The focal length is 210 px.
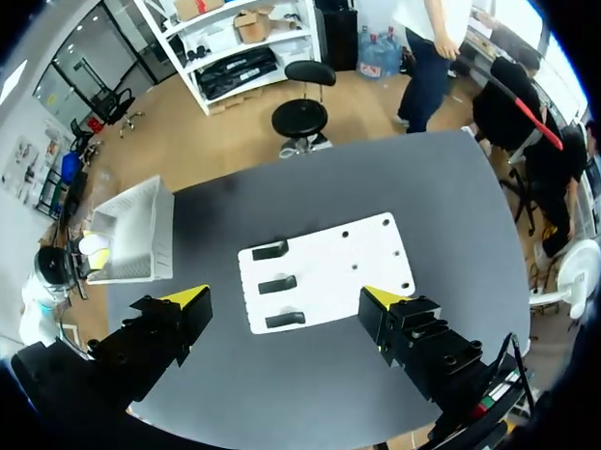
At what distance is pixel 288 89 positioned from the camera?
1627 mm

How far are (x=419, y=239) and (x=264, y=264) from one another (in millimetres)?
296

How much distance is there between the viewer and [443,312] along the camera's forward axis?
0.291 metres

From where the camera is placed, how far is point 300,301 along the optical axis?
0.333m

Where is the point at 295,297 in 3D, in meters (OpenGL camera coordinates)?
(-0.008, -0.125, -0.336)

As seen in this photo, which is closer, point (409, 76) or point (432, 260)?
point (432, 260)

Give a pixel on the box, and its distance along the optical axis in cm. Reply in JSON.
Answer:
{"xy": [130, 236], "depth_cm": 43.6}

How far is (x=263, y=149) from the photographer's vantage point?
1419mm

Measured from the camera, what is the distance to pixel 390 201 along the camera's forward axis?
376 mm

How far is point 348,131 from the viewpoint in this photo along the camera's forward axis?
1.376 meters

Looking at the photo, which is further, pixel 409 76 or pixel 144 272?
pixel 409 76

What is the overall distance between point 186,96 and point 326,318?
2.802 meters

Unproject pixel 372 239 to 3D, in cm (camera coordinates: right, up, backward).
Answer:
(12.9, -2.7, -35.0)

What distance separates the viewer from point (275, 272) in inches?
13.93

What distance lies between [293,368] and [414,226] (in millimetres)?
347

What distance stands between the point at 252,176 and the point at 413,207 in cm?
34.7

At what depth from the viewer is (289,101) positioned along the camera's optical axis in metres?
1.072

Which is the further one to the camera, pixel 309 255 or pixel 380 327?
pixel 309 255

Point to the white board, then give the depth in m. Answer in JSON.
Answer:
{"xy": [354, 265], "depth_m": 0.340}
